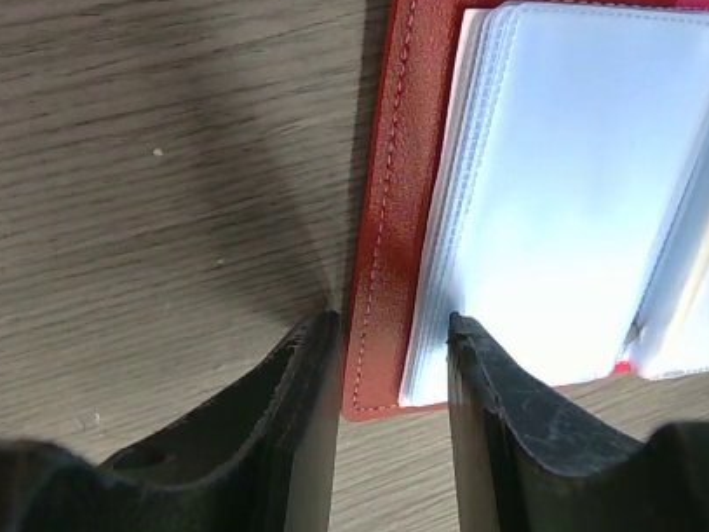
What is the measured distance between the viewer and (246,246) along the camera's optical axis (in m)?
0.136

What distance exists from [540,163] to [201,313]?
0.247ft

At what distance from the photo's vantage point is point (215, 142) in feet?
0.403

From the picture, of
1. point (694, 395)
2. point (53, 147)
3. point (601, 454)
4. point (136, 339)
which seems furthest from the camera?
point (694, 395)

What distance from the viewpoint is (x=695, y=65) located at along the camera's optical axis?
134mm

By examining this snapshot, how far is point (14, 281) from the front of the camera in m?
0.127

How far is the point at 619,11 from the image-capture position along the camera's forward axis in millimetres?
123

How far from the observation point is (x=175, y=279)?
136 millimetres

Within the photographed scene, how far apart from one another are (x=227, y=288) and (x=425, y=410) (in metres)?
0.068

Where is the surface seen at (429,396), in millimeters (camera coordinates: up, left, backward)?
(-32, -18, -167)

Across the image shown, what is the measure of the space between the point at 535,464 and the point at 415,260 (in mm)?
82

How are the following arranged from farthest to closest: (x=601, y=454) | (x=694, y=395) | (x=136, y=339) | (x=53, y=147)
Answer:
1. (x=694, y=395)
2. (x=136, y=339)
3. (x=53, y=147)
4. (x=601, y=454)

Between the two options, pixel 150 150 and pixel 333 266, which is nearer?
pixel 150 150

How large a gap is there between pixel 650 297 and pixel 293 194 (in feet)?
0.324

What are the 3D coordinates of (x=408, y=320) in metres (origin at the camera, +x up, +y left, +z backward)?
(-0.012, -0.012, -0.154)

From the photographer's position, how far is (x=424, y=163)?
0.435 feet

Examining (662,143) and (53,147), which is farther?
(662,143)

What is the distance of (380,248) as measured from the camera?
14.1 cm

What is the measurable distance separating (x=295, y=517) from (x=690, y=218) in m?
0.122

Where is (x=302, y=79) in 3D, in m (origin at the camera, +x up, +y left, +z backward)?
(0.033, 0.009, -0.121)

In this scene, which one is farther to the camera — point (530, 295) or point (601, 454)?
point (530, 295)

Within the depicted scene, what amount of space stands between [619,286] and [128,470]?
12.7 centimetres

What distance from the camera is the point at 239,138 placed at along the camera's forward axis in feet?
0.406
